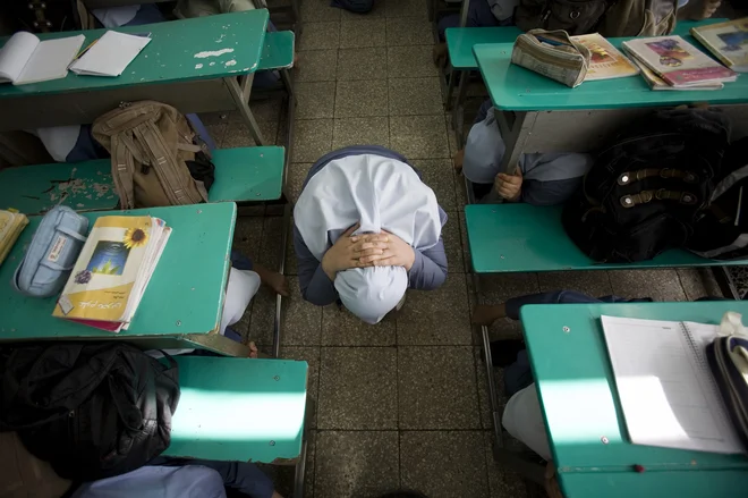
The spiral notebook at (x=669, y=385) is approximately 9.6 inches in width.
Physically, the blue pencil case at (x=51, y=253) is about 8.4 inches in length.
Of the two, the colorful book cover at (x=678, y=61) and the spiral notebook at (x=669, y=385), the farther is the colorful book cover.
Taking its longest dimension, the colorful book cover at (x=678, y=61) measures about 11.4 inches.
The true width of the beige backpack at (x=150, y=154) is 11.1 inches.
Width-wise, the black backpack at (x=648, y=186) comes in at 12.0 inches.
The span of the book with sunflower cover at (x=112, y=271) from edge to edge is 6.5 inches.
